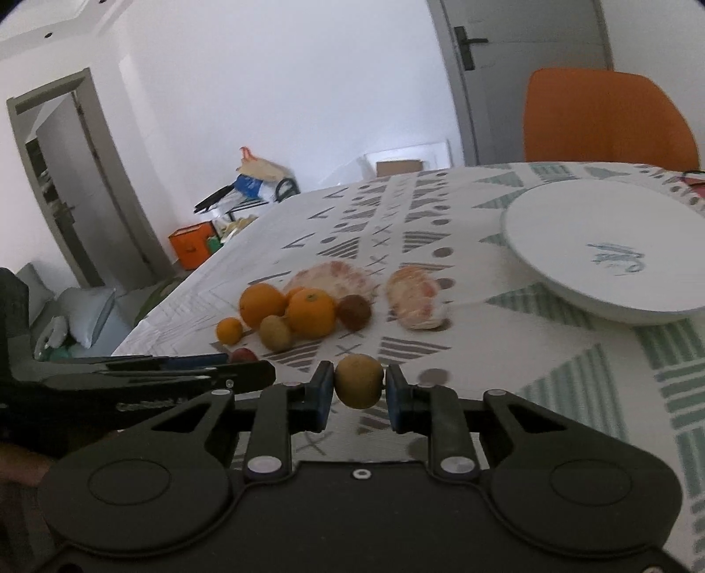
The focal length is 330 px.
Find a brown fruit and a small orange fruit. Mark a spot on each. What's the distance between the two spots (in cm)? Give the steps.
Brown fruit: at (353, 311), depth ≈ 23.8 cm
Small orange fruit: at (312, 307), depth ≈ 23.7 cm
Difference across the image ≈ 3.0 cm
Depth difference = 23.8 − 23.7 = 0.1 cm
Distance = √(difference across the image² + depth difference²) = √(3.0² + 0.1²) = 3.0 cm
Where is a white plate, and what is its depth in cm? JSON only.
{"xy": [620, 249], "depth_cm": 21.9}
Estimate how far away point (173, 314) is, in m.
0.346
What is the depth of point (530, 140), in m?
0.560
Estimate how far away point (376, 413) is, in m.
0.179
